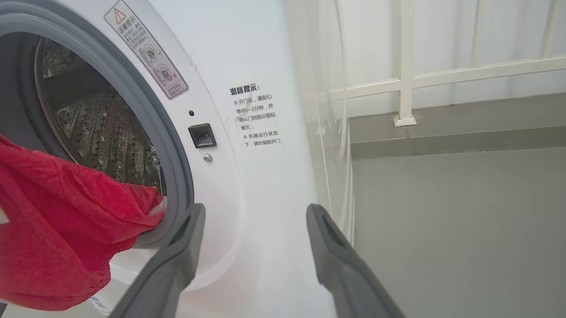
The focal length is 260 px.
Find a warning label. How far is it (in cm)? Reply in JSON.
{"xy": [147, 51], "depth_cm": 20.7}
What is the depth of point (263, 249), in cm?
26.0
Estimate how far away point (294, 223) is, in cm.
22.8
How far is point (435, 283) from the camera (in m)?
0.515
